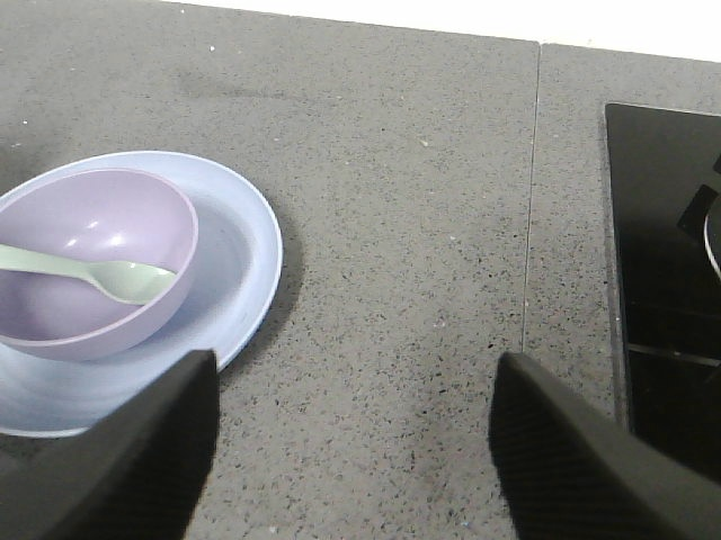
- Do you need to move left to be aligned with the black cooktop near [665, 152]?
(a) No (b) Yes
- (a) No
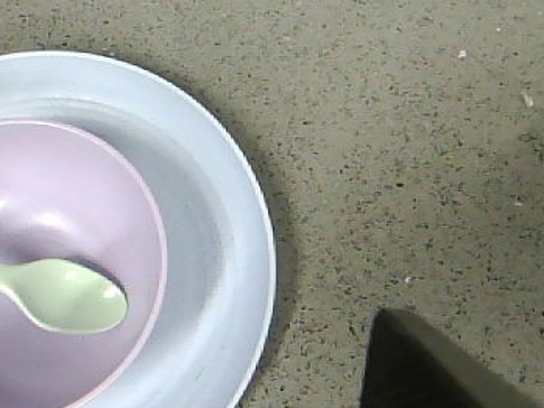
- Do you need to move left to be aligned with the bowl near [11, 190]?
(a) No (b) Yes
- (b) Yes
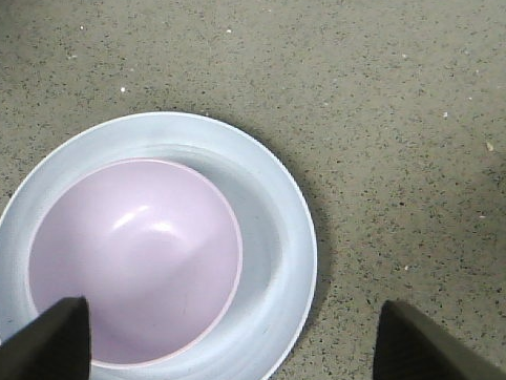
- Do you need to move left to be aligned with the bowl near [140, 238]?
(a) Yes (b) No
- (a) Yes
